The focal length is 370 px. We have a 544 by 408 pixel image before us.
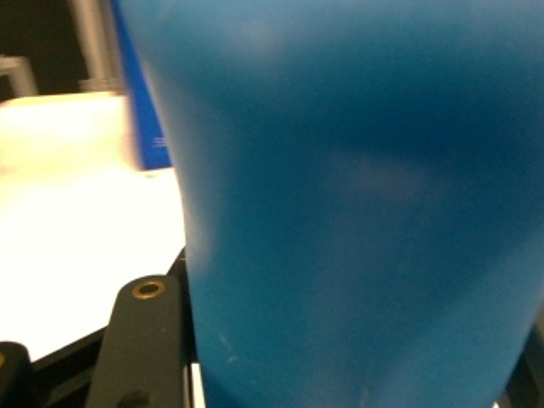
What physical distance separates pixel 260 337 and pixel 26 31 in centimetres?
173.6

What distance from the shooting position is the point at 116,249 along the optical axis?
0.937 ft

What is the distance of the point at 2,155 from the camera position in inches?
15.11

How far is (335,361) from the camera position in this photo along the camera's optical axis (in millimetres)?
60

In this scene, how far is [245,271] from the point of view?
0.186ft

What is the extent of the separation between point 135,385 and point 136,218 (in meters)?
0.277

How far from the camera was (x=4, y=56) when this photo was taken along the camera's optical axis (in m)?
1.426

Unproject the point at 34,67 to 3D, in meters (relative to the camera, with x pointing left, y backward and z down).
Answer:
(0.912, -1.464, -0.528)

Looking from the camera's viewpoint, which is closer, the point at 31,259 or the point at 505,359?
the point at 505,359

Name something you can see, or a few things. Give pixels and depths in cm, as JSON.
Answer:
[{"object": "box", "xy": [140, 102], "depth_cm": 34.3}, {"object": "blurred bottle", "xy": [383, 196], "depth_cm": 4.3}]

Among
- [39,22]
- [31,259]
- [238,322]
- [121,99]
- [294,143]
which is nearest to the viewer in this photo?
[294,143]

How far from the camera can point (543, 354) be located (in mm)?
59

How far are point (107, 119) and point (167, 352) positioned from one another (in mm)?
465

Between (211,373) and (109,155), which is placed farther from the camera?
(109,155)

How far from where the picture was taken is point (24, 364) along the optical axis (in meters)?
0.064

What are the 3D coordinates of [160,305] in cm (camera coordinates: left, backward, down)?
(2.2, -7.6, 2.0)

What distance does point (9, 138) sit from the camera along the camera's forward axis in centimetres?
41.3
